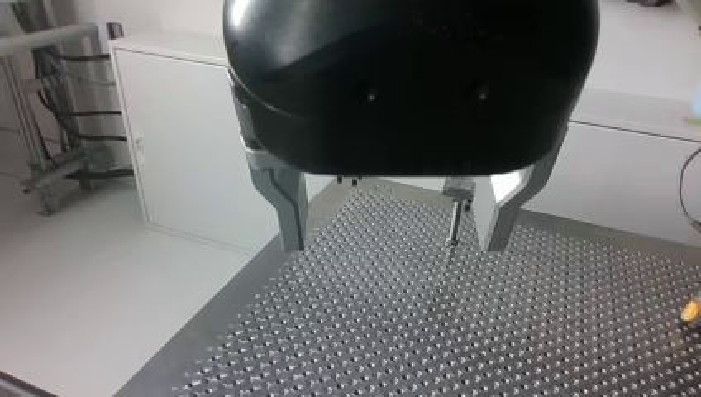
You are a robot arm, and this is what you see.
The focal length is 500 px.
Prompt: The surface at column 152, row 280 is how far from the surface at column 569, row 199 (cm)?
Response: approx 135cm

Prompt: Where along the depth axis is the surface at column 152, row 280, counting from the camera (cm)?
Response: Depth: 174cm.

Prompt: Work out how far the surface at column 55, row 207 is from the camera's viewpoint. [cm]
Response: 206cm or so.

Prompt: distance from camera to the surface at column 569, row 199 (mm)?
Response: Depth: 1302mm.

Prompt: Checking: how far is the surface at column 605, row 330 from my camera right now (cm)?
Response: About 62cm.

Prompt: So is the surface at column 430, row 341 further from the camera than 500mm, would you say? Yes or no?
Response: Yes.

